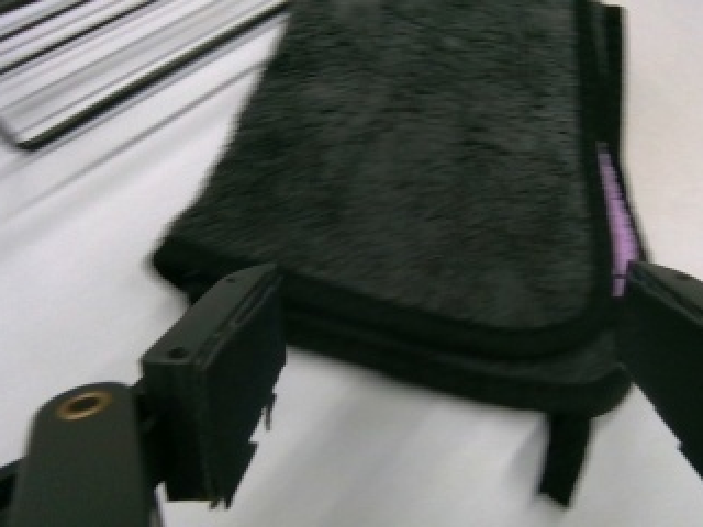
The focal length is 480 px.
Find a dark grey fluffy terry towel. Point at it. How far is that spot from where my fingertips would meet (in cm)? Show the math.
Where the fingertips would meet: pixel (443, 295), depth ≈ 11.4 cm
Dark grey fluffy terry towel: pixel (403, 181), depth ≈ 16.9 cm
Forward = object depth - fingertip depth = 16.9 - 11.4 = 5.5 cm
Right of the fingertips ≈ -0.9 cm
Down from the fingertips ≈ -3.7 cm
Distance = sqrt(forward^2 + right^2 + down^2) = sqrt(5.5^2 + (-0.9)^2 + (-3.7)^2) = 6.7 cm
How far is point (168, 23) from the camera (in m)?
0.241
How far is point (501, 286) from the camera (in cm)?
15.0
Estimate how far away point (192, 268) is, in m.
0.148
